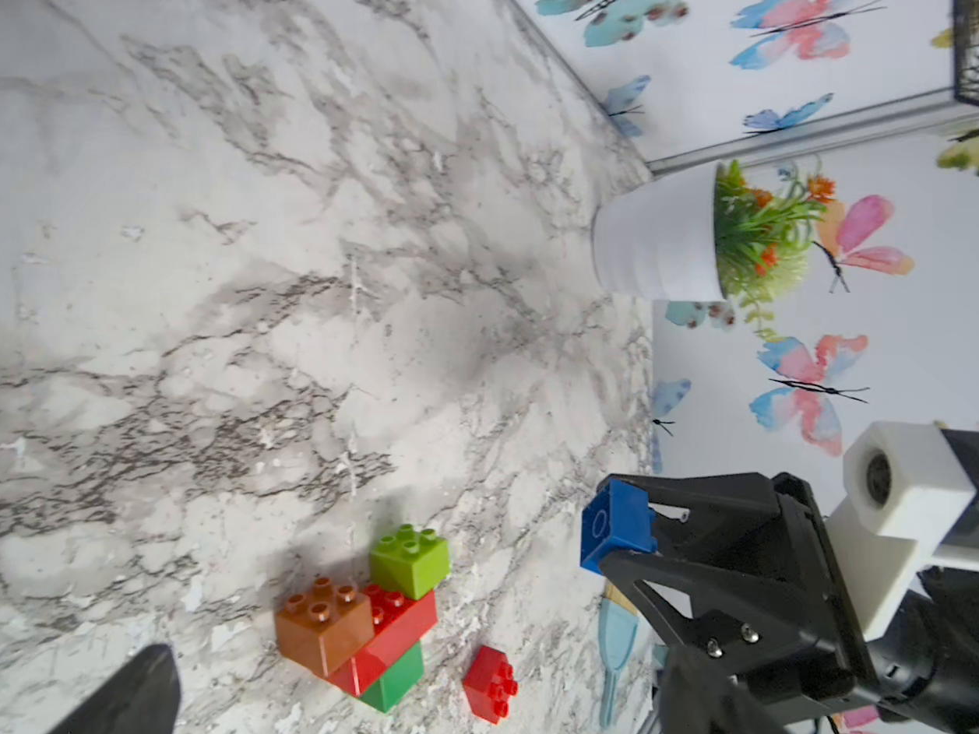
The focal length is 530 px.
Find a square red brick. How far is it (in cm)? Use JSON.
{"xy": [491, 682], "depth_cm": 35.8}
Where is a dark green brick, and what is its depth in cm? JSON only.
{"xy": [392, 682], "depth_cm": 25.7}
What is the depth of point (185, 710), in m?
0.210
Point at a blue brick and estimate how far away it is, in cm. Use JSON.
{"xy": [615, 525], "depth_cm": 22.4}
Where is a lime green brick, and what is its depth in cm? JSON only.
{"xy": [410, 558], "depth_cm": 27.4}
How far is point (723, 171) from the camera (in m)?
0.498
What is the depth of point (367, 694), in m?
0.253
